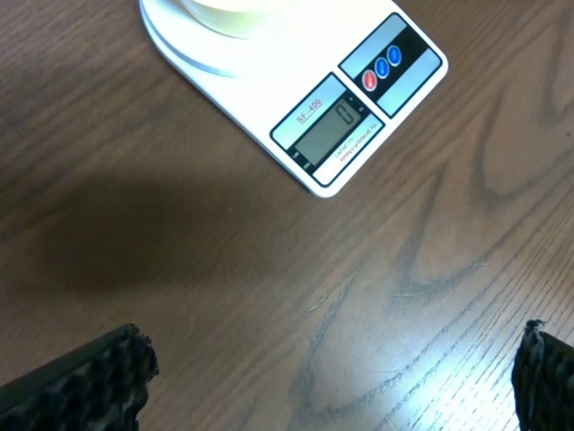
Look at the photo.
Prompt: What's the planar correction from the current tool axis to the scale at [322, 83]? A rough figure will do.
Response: Left by 1 cm; up by 4 cm.

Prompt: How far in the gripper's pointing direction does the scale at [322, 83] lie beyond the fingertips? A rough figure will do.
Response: 22 cm.

